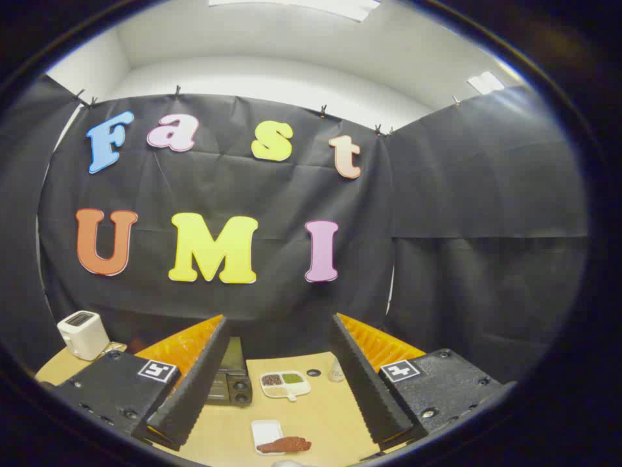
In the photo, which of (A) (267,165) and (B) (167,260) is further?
(A) (267,165)

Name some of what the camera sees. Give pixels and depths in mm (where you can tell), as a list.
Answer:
- white toaster (81, 333)
- divided tray (285, 384): 494 mm
- white plate (266, 430)
- toaster oven (229, 378): 324 mm
- tan table (328, 416)

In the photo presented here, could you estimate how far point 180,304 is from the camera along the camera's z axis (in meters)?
0.633

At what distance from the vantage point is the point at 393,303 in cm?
98.7

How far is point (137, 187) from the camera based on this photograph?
585 mm

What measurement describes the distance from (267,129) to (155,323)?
1.067 meters

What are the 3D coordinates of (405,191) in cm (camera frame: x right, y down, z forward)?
(50.3, -25.0, 100.2)

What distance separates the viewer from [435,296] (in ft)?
2.565

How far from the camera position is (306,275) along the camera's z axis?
2.788 ft

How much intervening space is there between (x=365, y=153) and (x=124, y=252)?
125.1cm

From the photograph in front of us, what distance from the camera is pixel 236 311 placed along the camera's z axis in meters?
0.724

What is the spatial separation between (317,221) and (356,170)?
14.98 inches

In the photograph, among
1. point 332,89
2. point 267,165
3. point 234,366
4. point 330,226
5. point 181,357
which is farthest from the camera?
point 332,89

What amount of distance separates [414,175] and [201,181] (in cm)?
99.9

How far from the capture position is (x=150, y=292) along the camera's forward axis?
22.99 inches

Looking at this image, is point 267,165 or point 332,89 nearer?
point 267,165

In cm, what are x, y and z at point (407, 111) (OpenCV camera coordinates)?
(83.9, -113.3, 127.7)

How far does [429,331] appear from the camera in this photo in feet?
2.456
